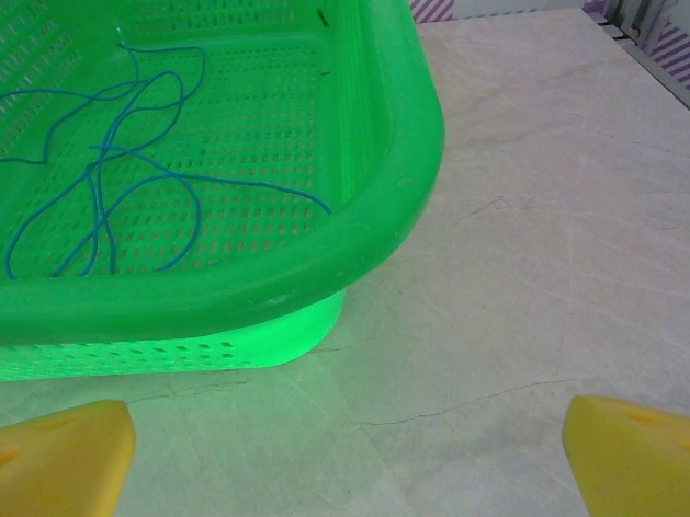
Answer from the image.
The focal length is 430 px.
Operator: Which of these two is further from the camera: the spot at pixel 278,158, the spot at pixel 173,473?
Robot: The spot at pixel 278,158.
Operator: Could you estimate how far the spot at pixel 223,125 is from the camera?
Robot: 28.6 centimetres.
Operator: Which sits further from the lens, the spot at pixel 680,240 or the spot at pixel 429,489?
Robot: The spot at pixel 680,240.
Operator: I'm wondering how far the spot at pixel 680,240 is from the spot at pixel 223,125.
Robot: 26.7 centimetres.
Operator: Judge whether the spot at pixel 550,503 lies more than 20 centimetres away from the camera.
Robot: No.
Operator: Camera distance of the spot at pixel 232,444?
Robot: 15.8 centimetres.
